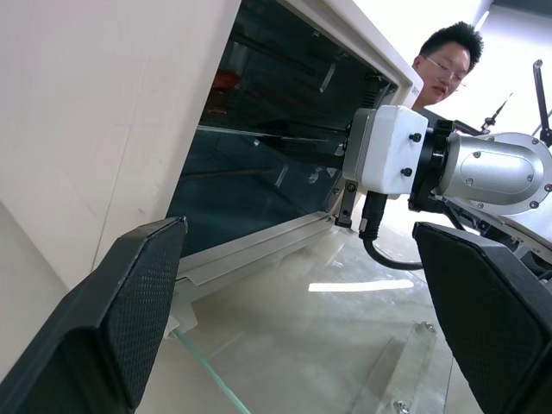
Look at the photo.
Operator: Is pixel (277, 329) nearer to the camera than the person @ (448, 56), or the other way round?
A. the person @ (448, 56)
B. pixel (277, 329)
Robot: B.
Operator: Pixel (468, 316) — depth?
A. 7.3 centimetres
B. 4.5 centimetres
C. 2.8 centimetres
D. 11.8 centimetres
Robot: A.
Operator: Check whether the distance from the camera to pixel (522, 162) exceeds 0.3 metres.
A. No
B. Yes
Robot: A.
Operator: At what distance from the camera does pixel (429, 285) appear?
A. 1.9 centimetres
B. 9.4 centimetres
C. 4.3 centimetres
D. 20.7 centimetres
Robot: B.
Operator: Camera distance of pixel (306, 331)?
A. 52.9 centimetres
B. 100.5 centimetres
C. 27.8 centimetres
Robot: C.
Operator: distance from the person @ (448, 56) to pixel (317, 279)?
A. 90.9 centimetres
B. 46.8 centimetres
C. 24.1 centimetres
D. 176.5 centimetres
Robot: A.
